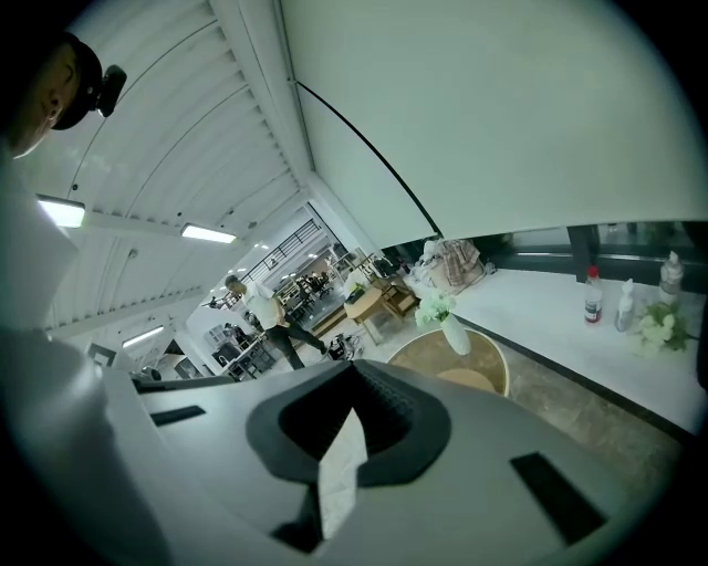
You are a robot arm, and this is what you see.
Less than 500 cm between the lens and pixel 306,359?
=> yes
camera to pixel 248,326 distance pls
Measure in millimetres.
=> about 4613 mm
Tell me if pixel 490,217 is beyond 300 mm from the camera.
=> yes
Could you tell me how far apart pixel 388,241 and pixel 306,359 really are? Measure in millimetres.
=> about 2473 mm
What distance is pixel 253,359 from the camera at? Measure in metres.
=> about 3.979 m
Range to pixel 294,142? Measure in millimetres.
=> about 1722 mm
